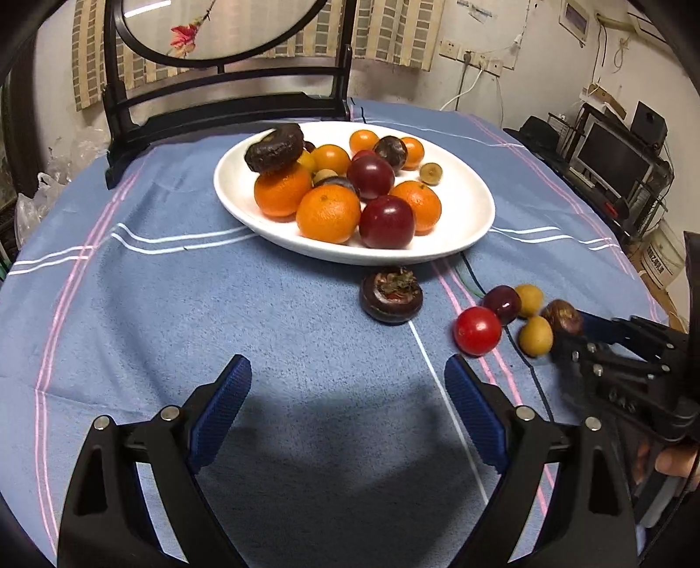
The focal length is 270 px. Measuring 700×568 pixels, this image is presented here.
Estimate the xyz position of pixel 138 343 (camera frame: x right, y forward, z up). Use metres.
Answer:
(-0.123, 0.121, -0.033)

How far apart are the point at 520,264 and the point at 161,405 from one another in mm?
285

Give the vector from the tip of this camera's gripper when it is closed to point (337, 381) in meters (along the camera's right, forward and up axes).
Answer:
(-0.005, 0.003, -0.014)

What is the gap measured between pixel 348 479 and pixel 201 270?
15.8cm

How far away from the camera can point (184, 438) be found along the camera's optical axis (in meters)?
0.06

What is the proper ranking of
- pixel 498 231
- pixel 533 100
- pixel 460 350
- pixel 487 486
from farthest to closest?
pixel 533 100 > pixel 498 231 > pixel 460 350 > pixel 487 486

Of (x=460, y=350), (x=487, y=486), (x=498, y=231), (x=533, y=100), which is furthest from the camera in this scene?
(x=533, y=100)

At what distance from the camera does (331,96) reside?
329 millimetres

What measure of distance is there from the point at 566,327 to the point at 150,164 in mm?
479

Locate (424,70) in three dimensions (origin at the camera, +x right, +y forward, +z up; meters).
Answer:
(0.274, 0.699, 0.774)

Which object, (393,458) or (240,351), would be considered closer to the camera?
(393,458)

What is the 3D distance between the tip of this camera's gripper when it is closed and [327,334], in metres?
0.02

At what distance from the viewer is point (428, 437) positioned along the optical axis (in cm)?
11.7

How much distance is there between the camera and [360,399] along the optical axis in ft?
0.42

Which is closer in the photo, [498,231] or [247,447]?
[247,447]

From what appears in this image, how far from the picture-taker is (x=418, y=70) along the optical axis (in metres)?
0.80

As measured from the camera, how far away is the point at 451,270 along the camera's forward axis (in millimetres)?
197

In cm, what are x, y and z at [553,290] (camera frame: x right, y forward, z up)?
(19.0, 19.4, -0.4)

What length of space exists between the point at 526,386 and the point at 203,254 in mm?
243

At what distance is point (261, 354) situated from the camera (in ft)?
0.45

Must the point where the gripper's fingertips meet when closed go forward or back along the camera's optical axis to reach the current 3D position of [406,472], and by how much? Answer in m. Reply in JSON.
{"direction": "back", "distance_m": 0.026}

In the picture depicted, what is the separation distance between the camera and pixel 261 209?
0.18 meters

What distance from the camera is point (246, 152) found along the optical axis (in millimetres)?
153

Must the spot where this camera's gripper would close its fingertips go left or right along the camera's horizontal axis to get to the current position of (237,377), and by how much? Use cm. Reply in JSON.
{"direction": "left", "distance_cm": 4.3}

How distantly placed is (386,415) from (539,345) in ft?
0.37

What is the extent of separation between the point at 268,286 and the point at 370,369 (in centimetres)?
8.1

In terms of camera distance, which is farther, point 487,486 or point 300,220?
point 300,220
